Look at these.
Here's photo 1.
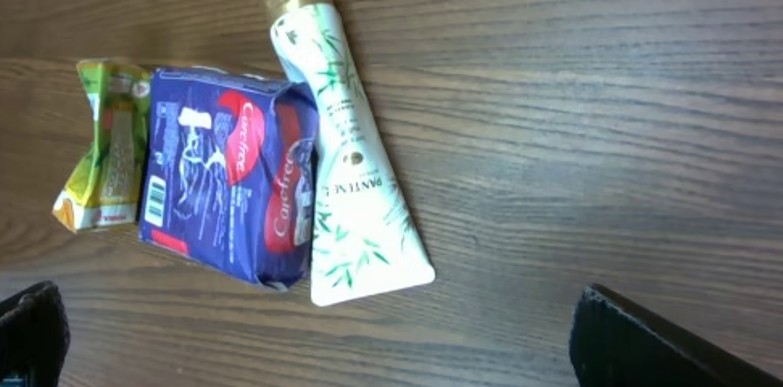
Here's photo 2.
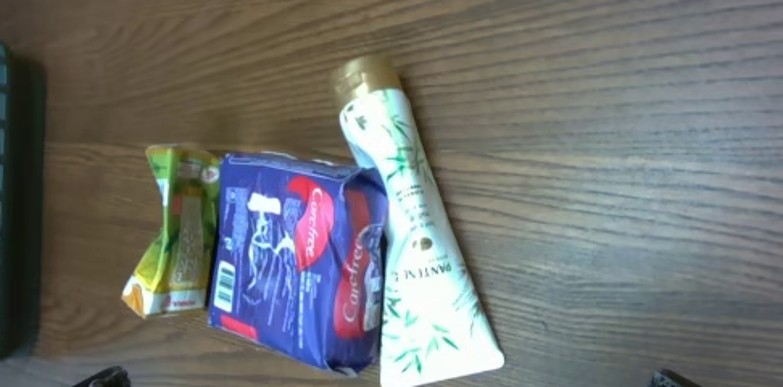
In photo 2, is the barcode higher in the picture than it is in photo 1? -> no
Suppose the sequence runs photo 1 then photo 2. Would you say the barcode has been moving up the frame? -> no
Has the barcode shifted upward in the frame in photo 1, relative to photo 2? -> yes
